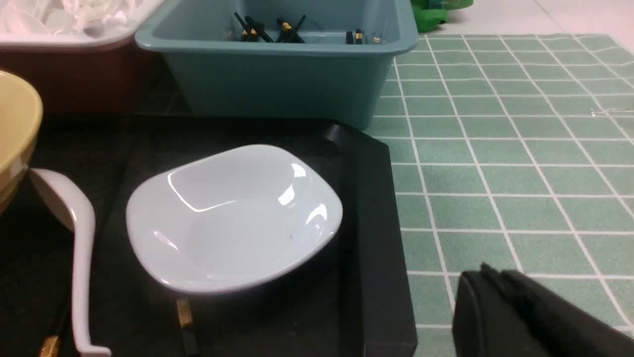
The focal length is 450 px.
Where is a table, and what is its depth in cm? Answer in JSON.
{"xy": [520, 198], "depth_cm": 33.9}
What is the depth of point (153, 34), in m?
0.38
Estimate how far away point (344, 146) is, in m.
0.38
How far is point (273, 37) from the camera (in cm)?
60.8
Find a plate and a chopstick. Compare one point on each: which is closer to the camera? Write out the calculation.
Plate: pixel (233, 218), depth ≈ 31.8 cm
Chopstick: pixel (184, 318), depth ≈ 25.6 cm
Compare the depths: 25.6 < 31.8
Closer to the camera: chopstick
